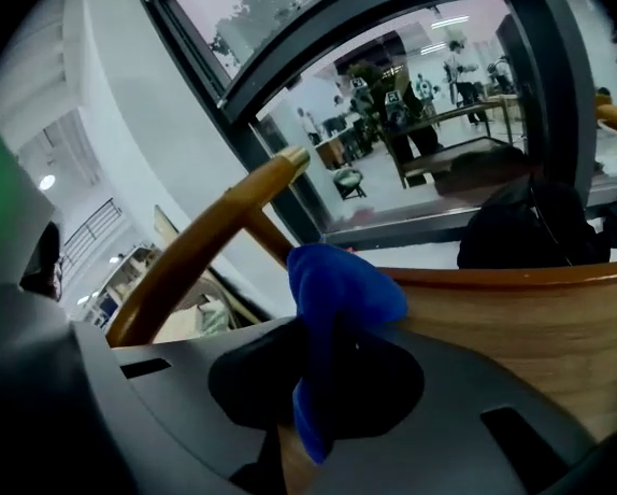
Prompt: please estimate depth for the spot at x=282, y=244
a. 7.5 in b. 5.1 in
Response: b

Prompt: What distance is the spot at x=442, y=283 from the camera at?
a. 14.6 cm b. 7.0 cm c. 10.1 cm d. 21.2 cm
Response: c

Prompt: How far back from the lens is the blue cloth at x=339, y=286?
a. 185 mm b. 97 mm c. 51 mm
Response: b

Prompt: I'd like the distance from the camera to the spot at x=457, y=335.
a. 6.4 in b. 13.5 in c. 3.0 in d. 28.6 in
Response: c

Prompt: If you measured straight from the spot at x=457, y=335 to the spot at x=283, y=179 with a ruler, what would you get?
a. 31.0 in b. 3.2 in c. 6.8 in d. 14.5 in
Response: c

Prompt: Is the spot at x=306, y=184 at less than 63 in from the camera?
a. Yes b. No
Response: a

